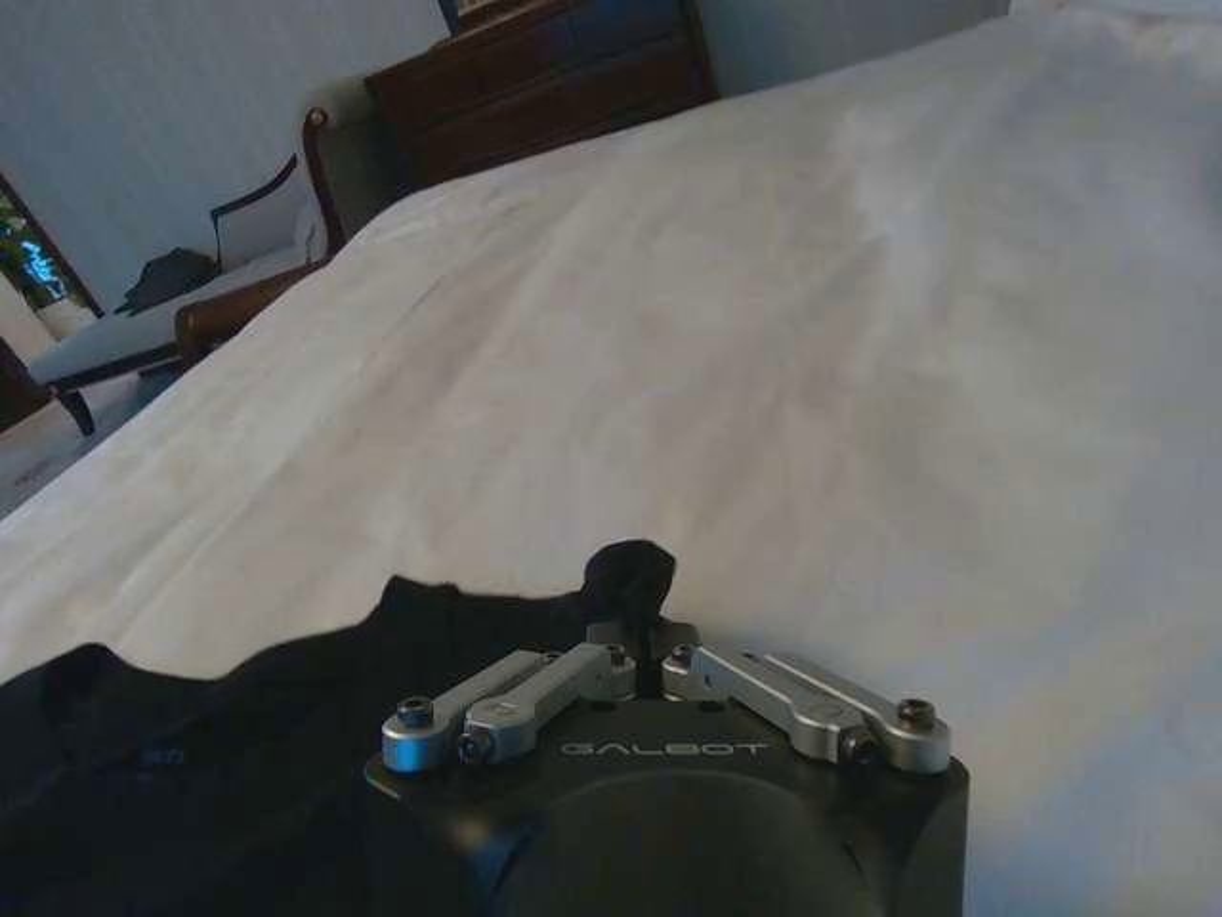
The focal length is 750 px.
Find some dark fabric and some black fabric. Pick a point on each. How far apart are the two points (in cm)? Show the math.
Dark fabric: at (180, 272), depth ≈ 329.6 cm
Black fabric: at (159, 793), depth ≈ 25.9 cm
Offset in the image plane ≈ 197.1 cm
Depth offset = 329.6 − 25.9 = 303.7 cm
Straight-line distance = √(offset in the image plane² + depth offset²) = √(197.1² + 303.7²) = 362.1 cm
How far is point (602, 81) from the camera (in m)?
2.495
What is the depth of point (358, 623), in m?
0.296
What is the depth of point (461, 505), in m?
0.366
